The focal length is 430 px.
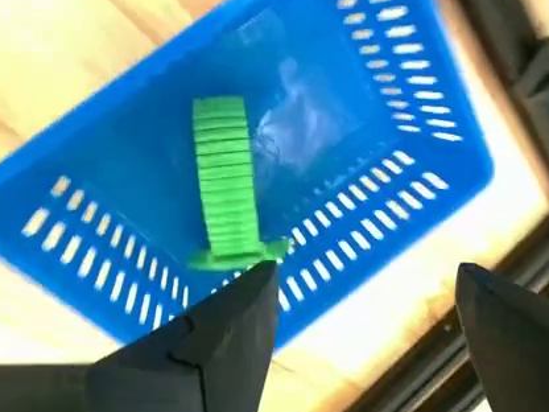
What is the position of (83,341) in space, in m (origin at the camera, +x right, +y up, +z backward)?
(-0.089, -0.064, -0.214)

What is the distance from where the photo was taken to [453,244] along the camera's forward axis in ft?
0.829

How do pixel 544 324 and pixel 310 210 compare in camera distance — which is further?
pixel 310 210

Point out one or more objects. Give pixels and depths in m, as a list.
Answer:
- green ribbed cylinder (222, 178): 0.159 m

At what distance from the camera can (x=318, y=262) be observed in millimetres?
191

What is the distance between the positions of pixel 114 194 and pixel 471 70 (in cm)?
18.0

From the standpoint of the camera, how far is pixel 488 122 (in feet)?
0.731

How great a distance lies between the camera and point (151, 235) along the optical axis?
201 millimetres

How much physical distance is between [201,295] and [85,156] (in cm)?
7.8

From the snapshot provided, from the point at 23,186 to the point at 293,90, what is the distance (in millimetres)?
109

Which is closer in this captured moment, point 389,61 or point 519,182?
point 389,61

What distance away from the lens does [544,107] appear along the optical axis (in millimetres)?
201

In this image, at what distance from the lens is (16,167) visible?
123 mm

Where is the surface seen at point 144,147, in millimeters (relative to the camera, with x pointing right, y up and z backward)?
(-53, 24, -186)

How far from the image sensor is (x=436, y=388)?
286mm

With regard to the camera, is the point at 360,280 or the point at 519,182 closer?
the point at 360,280

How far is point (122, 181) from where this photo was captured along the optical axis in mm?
189
